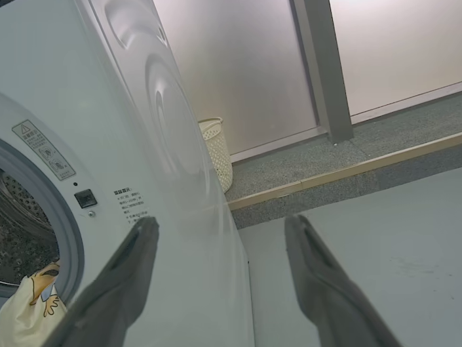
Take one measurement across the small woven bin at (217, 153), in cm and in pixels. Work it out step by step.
True size: about 27.1 cm
Edges: (209, 118), (227, 190)
Size in the image = sqrt((227 - 209)^2 + (190 - 118)^2) = 74 px
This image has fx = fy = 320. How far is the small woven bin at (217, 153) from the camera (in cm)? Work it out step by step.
Distance = focal length * true size / size in the image = 320 * 27.1 / 74 = 117.2 cm
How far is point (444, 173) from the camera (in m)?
1.045
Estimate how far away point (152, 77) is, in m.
0.502
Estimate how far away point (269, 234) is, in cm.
108.9
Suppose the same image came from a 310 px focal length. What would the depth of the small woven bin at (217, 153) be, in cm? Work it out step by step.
Distance = focal length * true size / size in the image = 310 * 27.1 / 74 = 113.5 cm
